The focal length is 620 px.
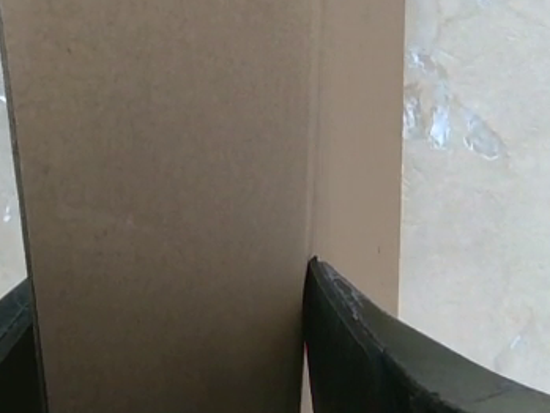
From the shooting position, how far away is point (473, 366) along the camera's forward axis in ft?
0.272

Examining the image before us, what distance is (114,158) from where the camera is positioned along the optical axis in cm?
7.5

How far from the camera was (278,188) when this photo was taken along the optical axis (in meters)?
0.106

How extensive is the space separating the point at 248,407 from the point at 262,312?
1.7cm

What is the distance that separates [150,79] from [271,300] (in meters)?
0.049

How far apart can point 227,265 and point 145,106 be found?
3.2 centimetres

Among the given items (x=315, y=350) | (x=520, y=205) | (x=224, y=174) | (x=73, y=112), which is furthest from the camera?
(x=520, y=205)

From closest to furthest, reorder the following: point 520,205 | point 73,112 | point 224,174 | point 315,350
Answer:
1. point 73,112
2. point 224,174
3. point 315,350
4. point 520,205

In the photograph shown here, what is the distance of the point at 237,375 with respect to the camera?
10.6cm

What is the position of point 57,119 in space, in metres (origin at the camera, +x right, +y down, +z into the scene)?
(-0.024, -0.010, 0.067)

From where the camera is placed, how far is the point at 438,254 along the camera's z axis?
337 mm

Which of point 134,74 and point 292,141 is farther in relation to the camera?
point 292,141

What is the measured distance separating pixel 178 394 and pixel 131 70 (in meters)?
0.050

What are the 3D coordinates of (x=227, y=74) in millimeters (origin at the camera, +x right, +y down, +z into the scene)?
(-7, -19, 89)

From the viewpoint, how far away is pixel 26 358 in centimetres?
8.6

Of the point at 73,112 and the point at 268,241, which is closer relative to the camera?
the point at 73,112

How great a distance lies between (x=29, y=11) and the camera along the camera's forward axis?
62mm

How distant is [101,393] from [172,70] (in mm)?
44

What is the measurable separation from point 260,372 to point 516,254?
262 millimetres

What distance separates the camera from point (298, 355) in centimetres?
12.3

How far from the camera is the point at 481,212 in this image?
0.332 m

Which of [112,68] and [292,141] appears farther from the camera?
[292,141]

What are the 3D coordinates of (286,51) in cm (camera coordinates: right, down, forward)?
(0.2, -2.5, 10.0)
